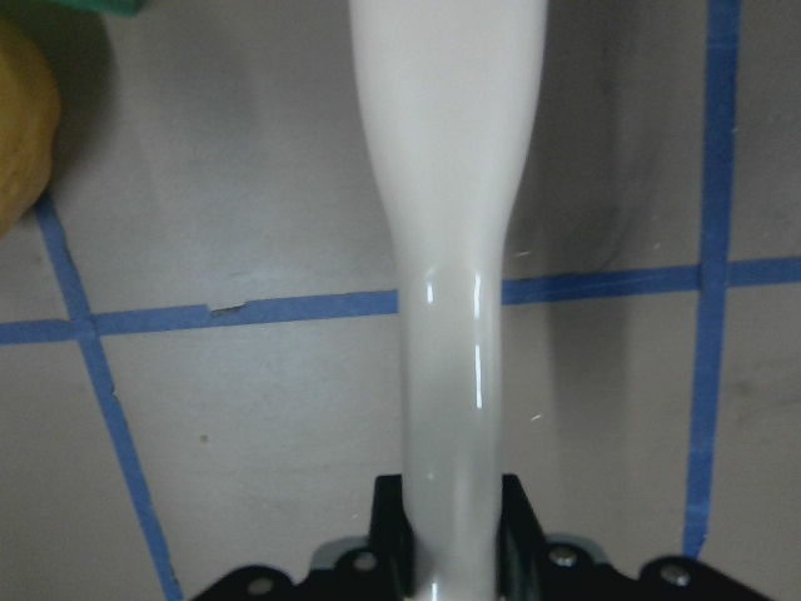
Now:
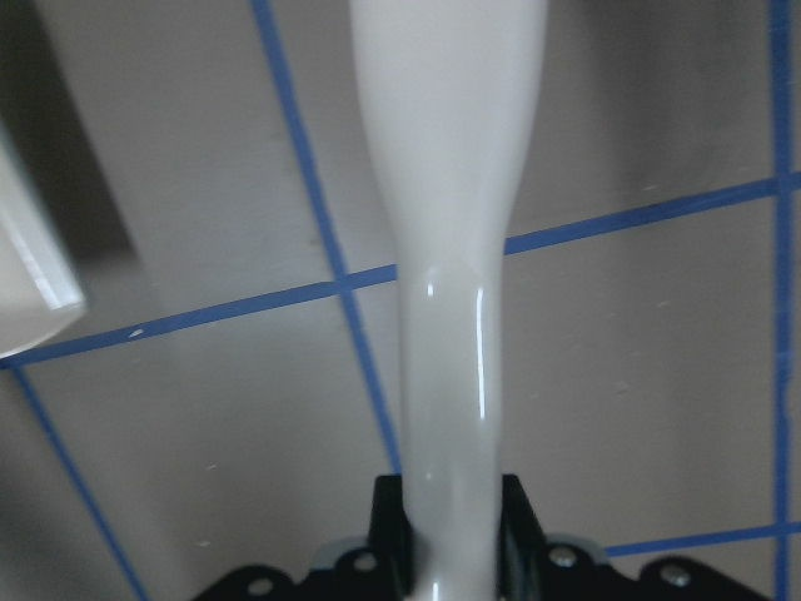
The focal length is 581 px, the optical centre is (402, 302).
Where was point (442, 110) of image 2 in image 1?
moved
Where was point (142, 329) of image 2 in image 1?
out of view
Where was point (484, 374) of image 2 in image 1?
moved
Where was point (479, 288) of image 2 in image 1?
moved
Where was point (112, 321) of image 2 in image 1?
out of view
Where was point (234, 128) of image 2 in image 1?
out of view
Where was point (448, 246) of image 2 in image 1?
moved
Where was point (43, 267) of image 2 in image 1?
out of view
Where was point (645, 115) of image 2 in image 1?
hidden
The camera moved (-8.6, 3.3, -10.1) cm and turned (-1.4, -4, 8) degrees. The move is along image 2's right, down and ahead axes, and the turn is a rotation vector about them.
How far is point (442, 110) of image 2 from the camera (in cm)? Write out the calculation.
Same point in image 1: it moved, so can't triangulate
Depth ≈ 11.4 cm
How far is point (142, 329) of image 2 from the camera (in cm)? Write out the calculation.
Same point in image 1: out of view, so can't triangulate
Depth ≈ 37.6 cm
